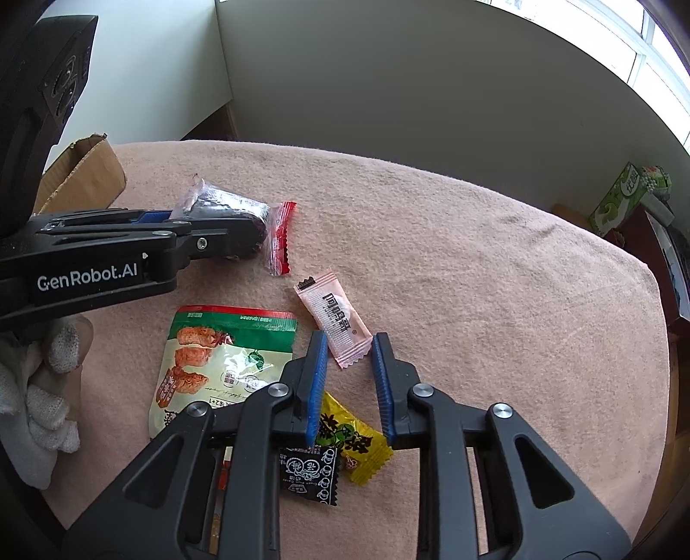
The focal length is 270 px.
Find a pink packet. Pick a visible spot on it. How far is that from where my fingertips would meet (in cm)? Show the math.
Where the fingertips would meet: at (348, 345), depth ≈ 12.9 cm
Pink packet: at (319, 292), depth ≈ 13.8 cm
Ahead = object depth − fingertip depth = 13.8 − 12.9 = 0.9 cm
Right of the fingertips ≈ -1.5 cm
Down from the fingertips ≈ -2.6 cm
Straight-line distance = √(ahead² + right² + down²) = √(0.9² + (-1.5)² + (-2.6)²) = 3.1 cm
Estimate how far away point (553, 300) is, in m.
0.137
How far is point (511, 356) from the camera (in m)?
0.120
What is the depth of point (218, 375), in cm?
10.6
